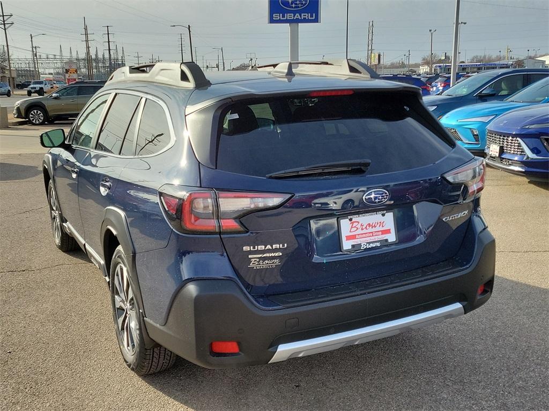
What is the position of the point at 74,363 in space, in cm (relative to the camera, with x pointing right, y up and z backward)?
(-127, -100, -332)

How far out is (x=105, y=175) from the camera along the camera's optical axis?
3381 mm

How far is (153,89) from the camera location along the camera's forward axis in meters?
3.27

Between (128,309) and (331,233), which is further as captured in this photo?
(128,309)

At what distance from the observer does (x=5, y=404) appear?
2.90m

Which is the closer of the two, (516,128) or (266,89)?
(266,89)

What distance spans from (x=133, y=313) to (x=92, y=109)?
214 centimetres

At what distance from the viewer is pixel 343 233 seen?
8.42ft

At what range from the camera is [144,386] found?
308 cm

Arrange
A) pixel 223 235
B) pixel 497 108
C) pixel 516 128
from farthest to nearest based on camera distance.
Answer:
1. pixel 497 108
2. pixel 516 128
3. pixel 223 235

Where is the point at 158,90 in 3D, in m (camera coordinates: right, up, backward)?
(-0.70, 0.70, -3.19)

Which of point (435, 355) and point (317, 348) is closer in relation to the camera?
point (317, 348)

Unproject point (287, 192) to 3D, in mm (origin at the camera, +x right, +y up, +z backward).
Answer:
(61, 61, -2439)

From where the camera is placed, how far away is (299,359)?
3330mm

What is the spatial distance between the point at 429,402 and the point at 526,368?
74 cm

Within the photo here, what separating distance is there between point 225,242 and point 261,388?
1.10m

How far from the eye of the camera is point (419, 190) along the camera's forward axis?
2705 millimetres

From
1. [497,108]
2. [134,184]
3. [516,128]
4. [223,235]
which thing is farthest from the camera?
[497,108]

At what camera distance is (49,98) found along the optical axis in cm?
2142

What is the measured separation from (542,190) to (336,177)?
6.41m

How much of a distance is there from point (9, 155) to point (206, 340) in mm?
11568

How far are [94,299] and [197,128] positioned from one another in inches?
90.9

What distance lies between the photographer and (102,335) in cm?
369
